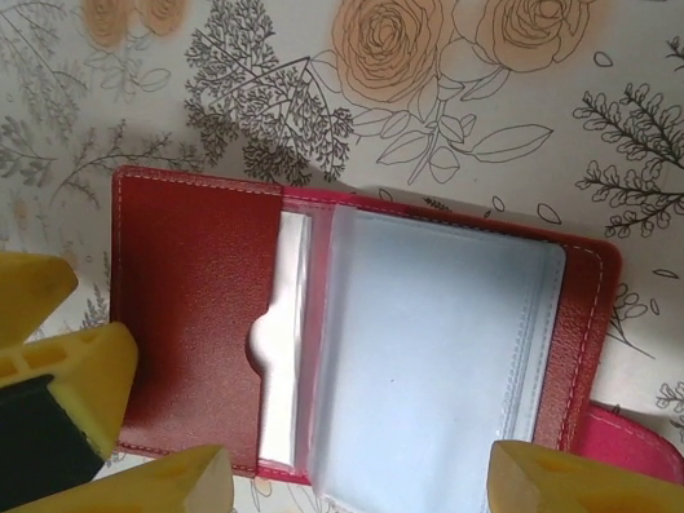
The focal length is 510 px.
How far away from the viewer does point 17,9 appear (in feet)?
0.884

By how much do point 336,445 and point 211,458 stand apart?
87 millimetres

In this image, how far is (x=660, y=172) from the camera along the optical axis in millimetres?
110

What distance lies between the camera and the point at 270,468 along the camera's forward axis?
0.606 feet

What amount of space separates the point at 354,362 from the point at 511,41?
0.325 feet

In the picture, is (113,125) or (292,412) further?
(113,125)

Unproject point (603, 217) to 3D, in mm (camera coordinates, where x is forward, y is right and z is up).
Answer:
(118, 62, 9)

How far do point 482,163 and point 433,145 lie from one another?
15mm

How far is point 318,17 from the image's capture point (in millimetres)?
159

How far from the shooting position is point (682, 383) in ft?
0.367

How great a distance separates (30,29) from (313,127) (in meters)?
0.196

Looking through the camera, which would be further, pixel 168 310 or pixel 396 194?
pixel 168 310

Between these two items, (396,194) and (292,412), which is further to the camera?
(292,412)

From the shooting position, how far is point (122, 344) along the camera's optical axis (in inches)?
6.55

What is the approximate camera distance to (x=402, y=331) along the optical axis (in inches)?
5.70

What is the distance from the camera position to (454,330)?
5.36 inches

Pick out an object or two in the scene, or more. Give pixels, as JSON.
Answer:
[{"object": "clear sleeves", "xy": [441, 352]}]

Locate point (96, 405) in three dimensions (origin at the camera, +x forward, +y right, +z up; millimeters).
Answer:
(148, -72, -44)
